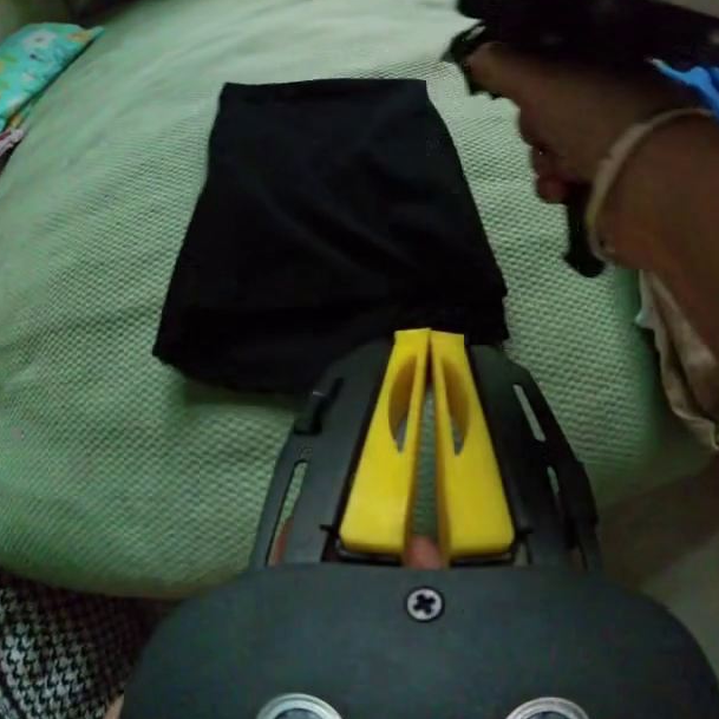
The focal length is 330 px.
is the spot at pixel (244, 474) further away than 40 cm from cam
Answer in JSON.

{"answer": false}

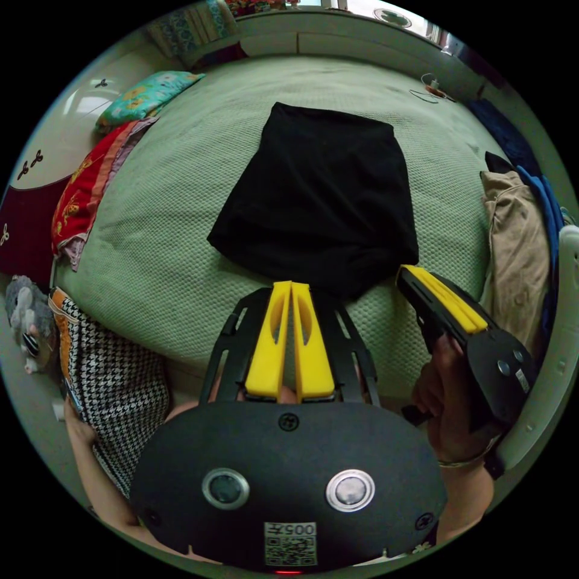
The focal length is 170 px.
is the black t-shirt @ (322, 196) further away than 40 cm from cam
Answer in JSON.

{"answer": false}

